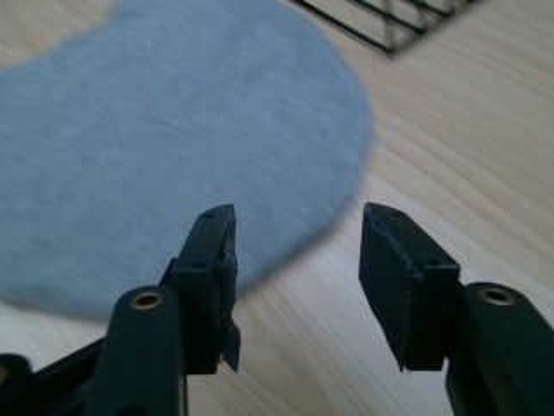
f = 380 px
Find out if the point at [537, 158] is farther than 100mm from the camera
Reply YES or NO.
YES.
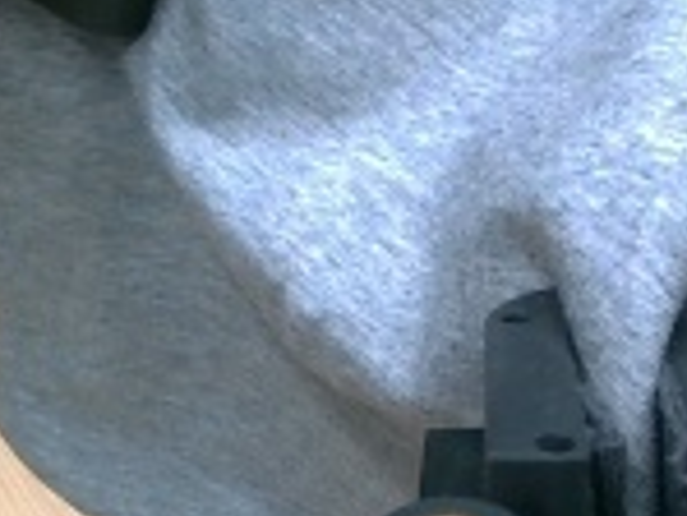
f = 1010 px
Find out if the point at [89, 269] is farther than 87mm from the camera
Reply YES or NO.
YES.
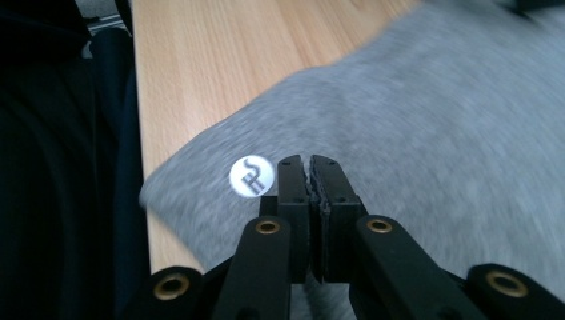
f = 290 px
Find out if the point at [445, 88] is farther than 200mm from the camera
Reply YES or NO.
NO.
